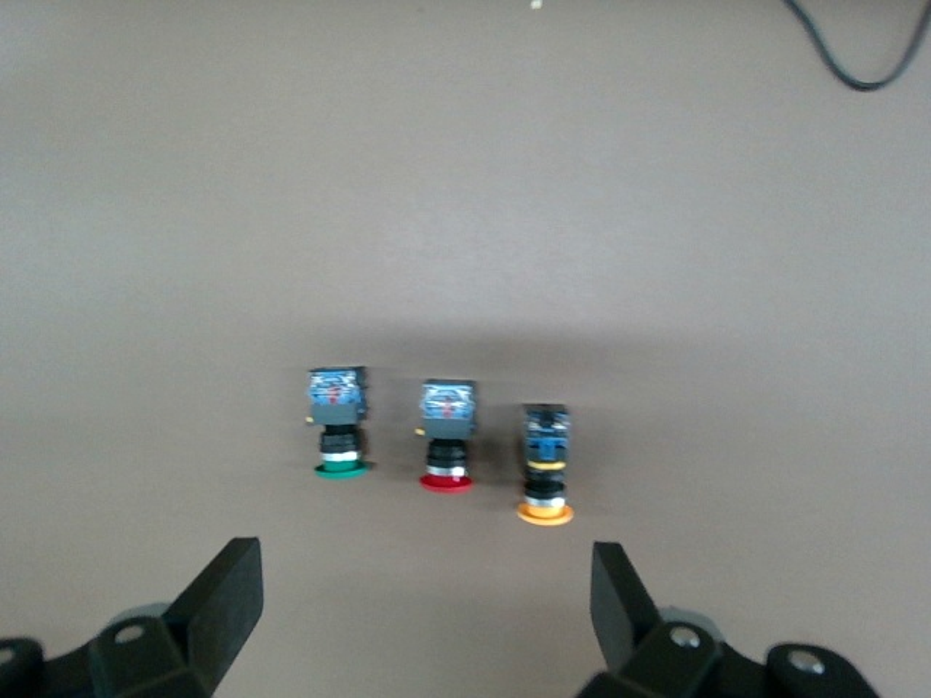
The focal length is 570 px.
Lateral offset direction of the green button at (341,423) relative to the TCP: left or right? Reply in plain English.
Confirmed: left.
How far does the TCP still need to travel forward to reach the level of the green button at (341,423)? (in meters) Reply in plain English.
0.234m along the approach axis.
